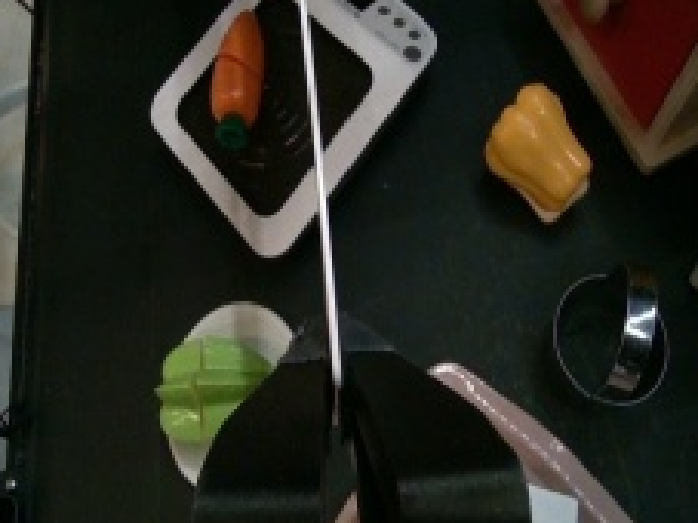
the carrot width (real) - 0.041 metres
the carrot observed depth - 0.403 metres
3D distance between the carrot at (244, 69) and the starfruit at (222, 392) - 0.207 metres
